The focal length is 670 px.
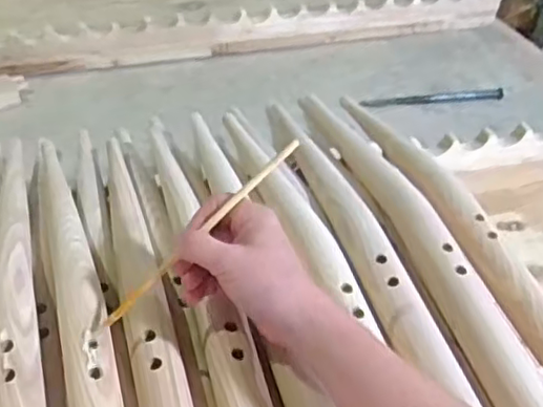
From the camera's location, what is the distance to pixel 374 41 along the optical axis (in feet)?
3.85

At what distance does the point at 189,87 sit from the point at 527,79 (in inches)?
20.55

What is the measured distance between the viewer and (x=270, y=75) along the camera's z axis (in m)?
1.04

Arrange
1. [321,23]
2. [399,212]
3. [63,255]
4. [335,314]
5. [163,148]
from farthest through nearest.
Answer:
[321,23], [163,148], [399,212], [63,255], [335,314]

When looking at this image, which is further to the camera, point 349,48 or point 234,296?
point 349,48

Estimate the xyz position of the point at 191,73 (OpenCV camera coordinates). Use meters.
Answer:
(-0.124, -0.199, 1.036)

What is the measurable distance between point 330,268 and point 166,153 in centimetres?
23.5

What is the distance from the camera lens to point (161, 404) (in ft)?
1.48

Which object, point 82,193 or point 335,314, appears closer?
point 335,314

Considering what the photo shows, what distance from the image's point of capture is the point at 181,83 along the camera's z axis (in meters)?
1.01

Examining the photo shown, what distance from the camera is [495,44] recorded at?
1.19 meters

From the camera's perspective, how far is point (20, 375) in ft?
1.48

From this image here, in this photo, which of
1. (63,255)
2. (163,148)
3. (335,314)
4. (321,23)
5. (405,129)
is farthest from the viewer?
(321,23)

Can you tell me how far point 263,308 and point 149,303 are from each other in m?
0.11

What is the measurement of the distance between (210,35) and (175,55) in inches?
2.43

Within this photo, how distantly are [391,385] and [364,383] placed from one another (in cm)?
1.6

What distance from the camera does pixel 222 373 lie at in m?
0.47

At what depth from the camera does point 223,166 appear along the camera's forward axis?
0.68m

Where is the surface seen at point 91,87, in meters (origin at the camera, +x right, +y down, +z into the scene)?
(-0.267, -0.172, 0.986)

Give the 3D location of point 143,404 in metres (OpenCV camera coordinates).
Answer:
(-0.089, 0.140, 0.459)

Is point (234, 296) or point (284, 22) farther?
point (284, 22)

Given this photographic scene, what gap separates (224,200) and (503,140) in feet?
1.55

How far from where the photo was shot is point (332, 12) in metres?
1.11
